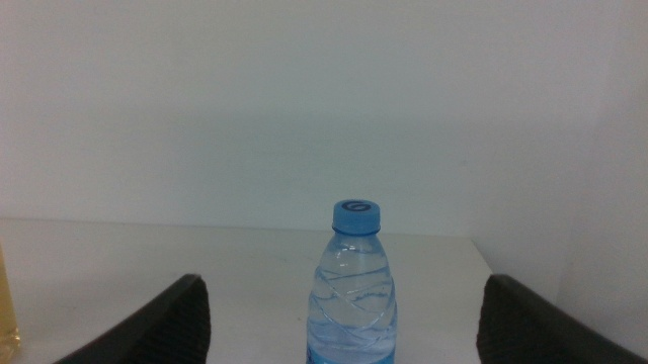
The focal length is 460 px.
the blue cap forward distance from tips along the tool axis ... 17.4 centimeters
the bottle at <351, 299> L/R of the jaws ... right
L/R offset from the jaws to the blue cap ... right by 1.6 centimeters
